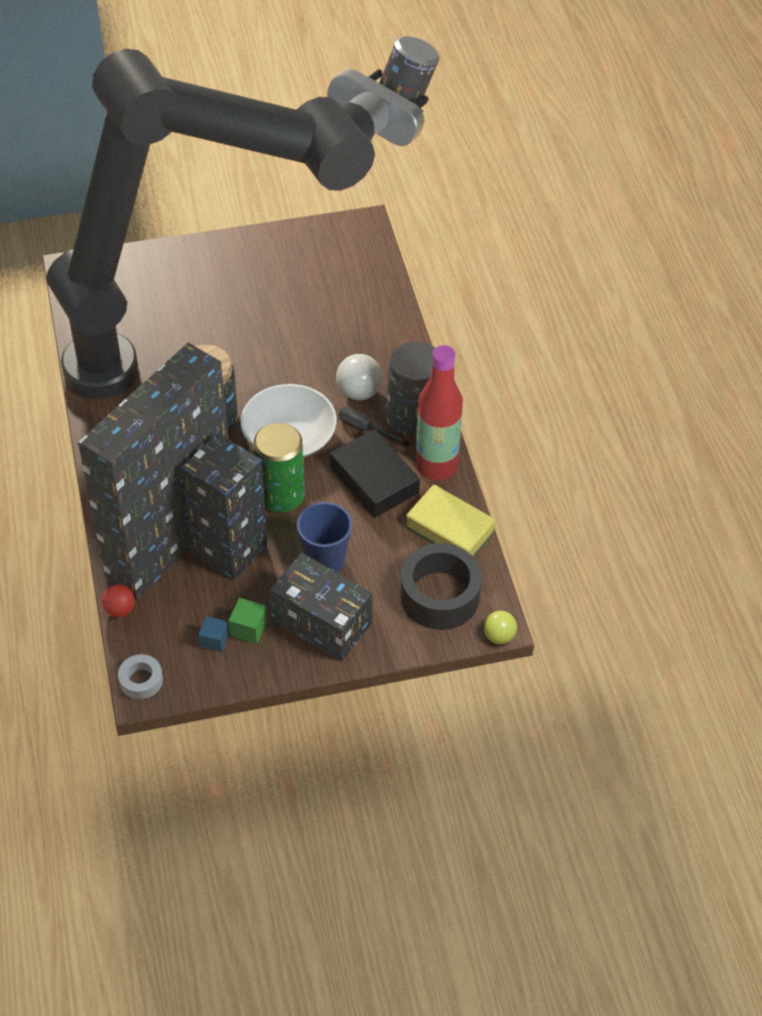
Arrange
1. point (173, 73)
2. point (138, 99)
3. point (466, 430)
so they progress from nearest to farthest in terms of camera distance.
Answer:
1. point (138, 99)
2. point (466, 430)
3. point (173, 73)

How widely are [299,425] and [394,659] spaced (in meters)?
0.413

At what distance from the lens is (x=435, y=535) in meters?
2.222

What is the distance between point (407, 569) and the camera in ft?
7.082

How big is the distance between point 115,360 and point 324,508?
0.424 meters

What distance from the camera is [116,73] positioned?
6.727ft

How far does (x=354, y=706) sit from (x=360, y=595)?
72.8 centimetres

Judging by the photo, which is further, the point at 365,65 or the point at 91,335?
the point at 365,65

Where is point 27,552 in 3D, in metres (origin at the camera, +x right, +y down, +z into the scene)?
(-0.641, 0.080, 2.974)

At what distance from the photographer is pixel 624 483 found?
10.138 feet

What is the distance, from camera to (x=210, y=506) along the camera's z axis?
2095 mm

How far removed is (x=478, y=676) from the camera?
2833mm

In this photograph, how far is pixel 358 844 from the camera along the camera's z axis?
103.93 inches

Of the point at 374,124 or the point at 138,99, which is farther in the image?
the point at 374,124

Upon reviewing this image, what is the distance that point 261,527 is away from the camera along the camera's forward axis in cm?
218.8

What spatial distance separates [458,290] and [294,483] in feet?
4.151

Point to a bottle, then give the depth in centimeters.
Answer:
[440, 419], 220.2 centimeters

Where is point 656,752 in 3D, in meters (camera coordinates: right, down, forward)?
(0.461, 0.410, 2.749)

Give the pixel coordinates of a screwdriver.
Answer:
(364, 423)
